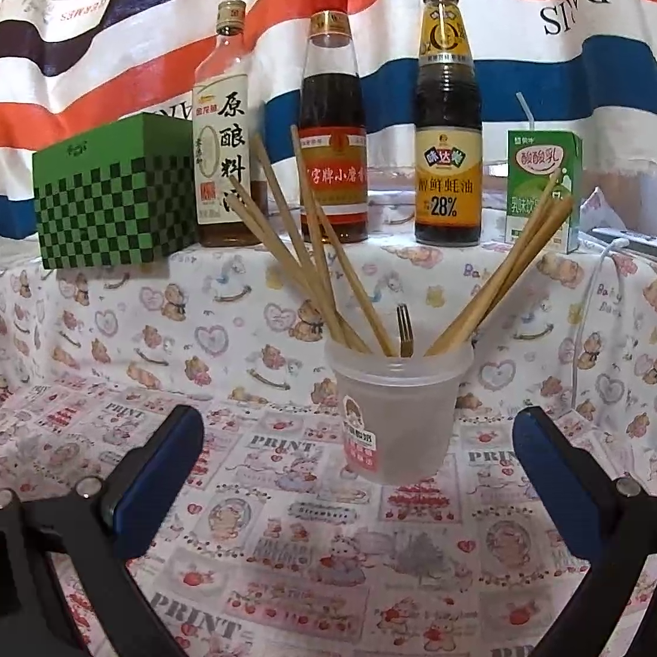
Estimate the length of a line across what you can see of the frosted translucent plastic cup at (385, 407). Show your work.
Real span ≈ 7.5 cm
Endpoints: (342, 416), (456, 394)
Apparent span = √((456 − 342)² + (416 − 394)²) = 116 px
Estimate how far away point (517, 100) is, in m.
0.293
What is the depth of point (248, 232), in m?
0.320
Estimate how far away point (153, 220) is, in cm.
27.5
